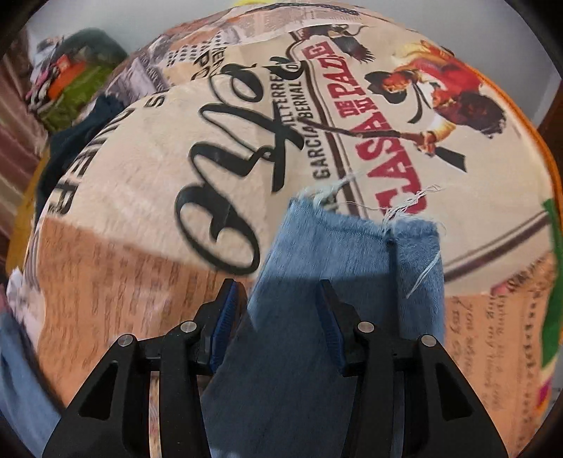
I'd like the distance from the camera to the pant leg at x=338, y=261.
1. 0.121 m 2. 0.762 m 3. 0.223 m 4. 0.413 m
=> 1
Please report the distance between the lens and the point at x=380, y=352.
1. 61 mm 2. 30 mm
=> 1
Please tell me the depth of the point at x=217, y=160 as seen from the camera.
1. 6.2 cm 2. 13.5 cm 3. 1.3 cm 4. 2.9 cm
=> 2
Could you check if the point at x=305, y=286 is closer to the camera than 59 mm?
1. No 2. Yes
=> 1
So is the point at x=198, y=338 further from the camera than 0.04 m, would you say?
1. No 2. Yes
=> 2
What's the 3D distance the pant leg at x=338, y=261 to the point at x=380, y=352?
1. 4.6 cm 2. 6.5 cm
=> 2
